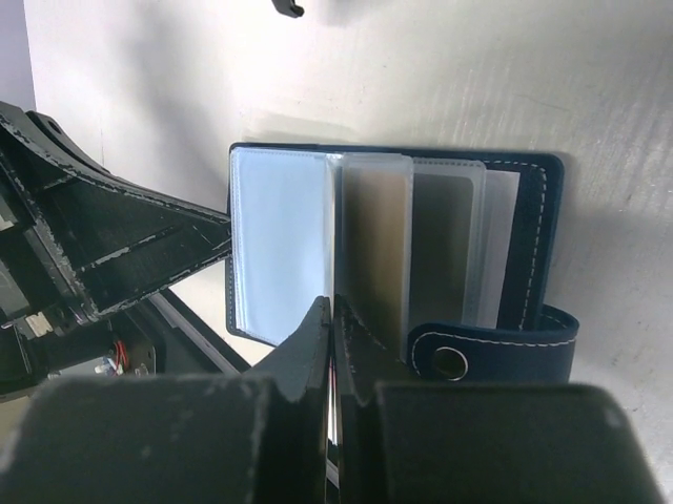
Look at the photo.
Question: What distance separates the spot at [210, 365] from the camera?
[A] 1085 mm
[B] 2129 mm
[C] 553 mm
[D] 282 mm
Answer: [D] 282 mm

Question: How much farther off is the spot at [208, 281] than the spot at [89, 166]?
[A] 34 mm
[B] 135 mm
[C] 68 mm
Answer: [C] 68 mm

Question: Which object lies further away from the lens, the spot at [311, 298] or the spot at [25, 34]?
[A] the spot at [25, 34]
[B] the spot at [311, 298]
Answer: [A] the spot at [25, 34]

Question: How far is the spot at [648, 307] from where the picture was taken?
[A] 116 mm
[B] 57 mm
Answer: [A] 116 mm

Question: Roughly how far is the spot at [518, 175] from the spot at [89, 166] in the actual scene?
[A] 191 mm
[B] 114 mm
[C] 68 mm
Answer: [A] 191 mm

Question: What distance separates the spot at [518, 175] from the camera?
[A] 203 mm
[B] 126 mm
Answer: [B] 126 mm

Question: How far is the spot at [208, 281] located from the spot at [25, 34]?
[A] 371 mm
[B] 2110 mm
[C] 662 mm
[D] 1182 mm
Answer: [A] 371 mm

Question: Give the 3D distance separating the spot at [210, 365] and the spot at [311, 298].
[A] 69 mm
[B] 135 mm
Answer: [B] 135 mm

